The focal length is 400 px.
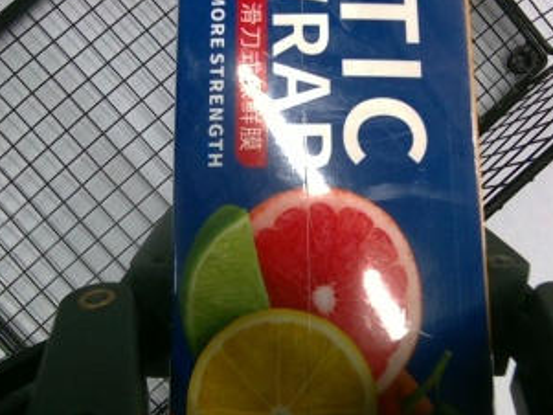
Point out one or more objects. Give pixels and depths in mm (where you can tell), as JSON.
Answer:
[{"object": "long blue plastic-wrap box", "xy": [327, 213], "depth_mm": 69}, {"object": "black wire basket", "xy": [19, 147]}]

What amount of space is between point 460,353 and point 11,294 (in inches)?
8.73

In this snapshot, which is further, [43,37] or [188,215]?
[43,37]

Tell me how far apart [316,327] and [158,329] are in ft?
0.102

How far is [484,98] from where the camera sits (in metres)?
0.213

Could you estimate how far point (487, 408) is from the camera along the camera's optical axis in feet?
0.214

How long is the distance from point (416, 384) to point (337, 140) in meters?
0.044

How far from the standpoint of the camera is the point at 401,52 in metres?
0.073

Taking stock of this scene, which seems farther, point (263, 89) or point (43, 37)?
point (43, 37)

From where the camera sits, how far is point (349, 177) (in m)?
0.070

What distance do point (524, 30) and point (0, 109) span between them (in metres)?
0.278

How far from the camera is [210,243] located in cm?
6.8

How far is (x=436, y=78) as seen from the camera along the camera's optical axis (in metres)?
0.072

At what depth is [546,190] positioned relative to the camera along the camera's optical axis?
21.7cm

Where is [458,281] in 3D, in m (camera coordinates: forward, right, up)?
(0.068, 0.031, -0.013)

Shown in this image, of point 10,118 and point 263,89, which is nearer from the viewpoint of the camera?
point 263,89

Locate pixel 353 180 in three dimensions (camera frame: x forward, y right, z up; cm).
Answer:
(7.0, 1.4, 0.5)

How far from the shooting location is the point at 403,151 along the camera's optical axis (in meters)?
0.071
